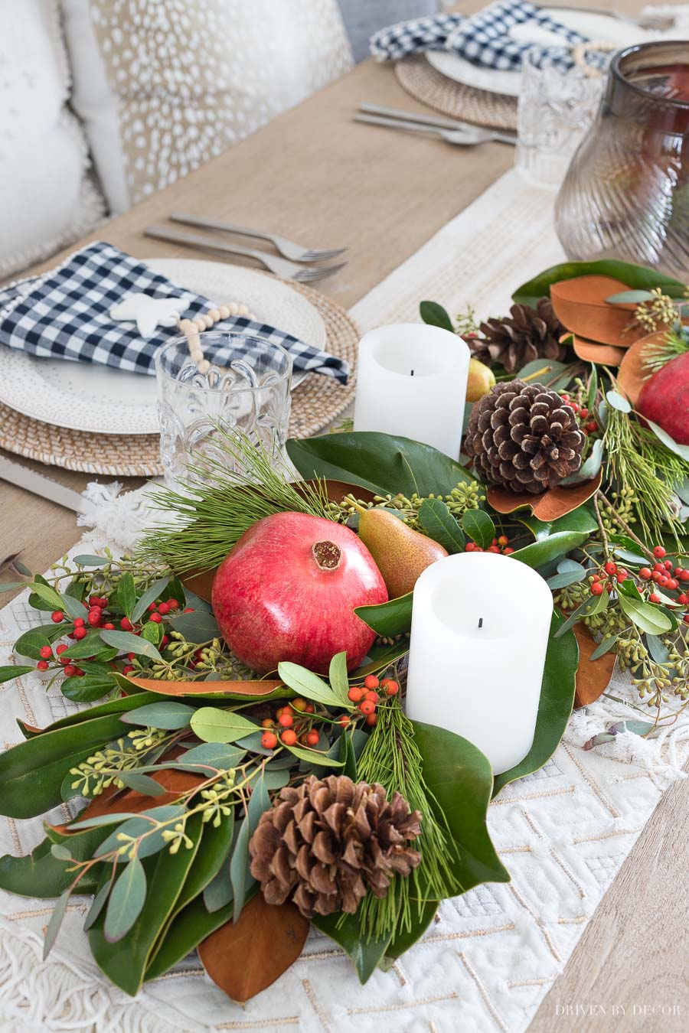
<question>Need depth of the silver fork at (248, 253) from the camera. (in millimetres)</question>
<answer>1319 millimetres</answer>
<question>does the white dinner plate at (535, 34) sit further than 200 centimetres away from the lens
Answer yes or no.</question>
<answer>No</answer>
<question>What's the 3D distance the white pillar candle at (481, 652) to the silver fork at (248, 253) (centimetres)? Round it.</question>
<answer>64 centimetres</answer>
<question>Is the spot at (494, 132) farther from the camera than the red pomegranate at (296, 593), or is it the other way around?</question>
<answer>The spot at (494, 132)</answer>
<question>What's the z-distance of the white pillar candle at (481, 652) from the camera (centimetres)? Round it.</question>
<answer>78 centimetres</answer>
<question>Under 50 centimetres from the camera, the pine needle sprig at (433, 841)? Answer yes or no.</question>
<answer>No</answer>
